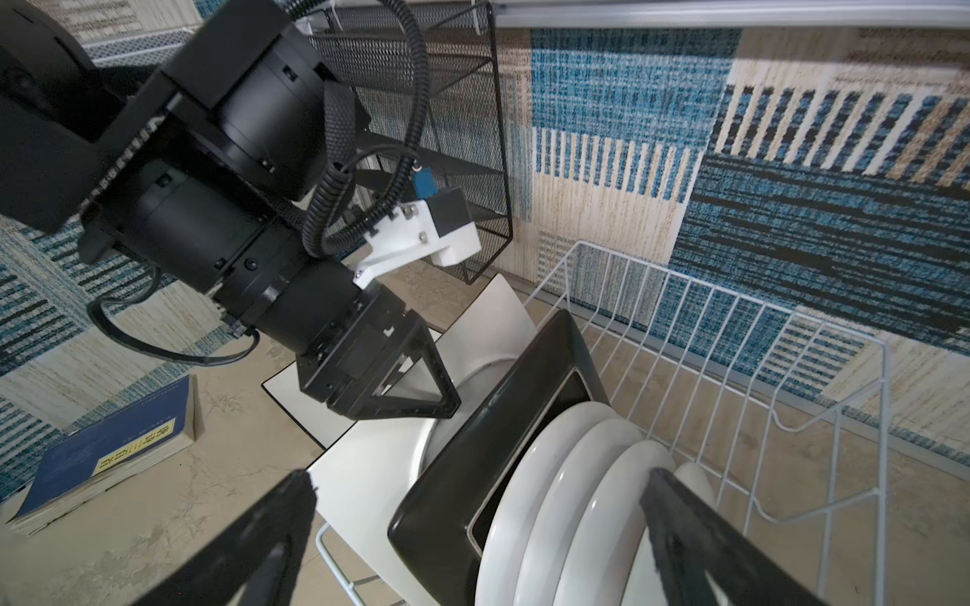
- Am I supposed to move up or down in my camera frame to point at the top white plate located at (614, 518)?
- down
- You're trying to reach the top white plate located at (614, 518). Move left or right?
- right
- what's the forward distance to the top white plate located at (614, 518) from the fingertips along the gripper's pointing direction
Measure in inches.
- about 2.5 inches
